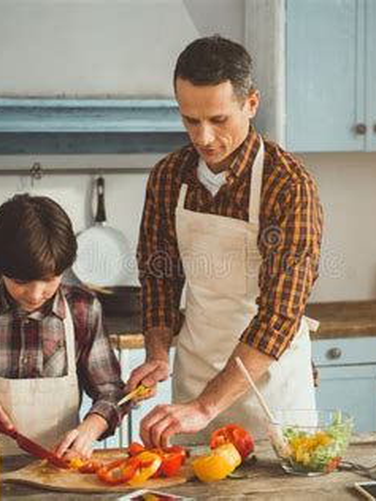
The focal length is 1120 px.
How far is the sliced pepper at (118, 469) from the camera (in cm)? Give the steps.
Edge pixels: (96, 473), (139, 464)
Real size ~ 9.3 cm
Size in pixels = sqrt((139 - 96)**2 + (473 - 464)**2) = 44 px
Distance = focal length * real size / size in pixels = 1120 * 9.3 / 44 = 236.7 cm
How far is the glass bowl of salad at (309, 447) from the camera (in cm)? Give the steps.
Edge pixels: (276, 427), (352, 427)
Real size ~ 16.7 cm
Size in pixels = 352 - 276 = 76 px
Distance = focal length * real size / size in pixels = 1120 * 16.7 / 76 = 246.1 cm
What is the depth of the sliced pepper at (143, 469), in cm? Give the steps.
Edge pixels: (144, 451), (144, 482)
Real size ~ 6.7 cm
Size in pixels = 482 - 451 = 31 px
Distance = focal length * real size / size in pixels = 1120 * 6.7 / 31 = 242.1 cm
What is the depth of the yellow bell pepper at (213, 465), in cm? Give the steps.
Edge pixels: (195, 476), (237, 450)
Real size ~ 10.6 cm
Size in pixels = sqrt((237 - 195)**2 + (476 - 450)**2) = 49 px
Distance = focal length * real size / size in pixels = 1120 * 10.6 / 49 = 242.3 cm
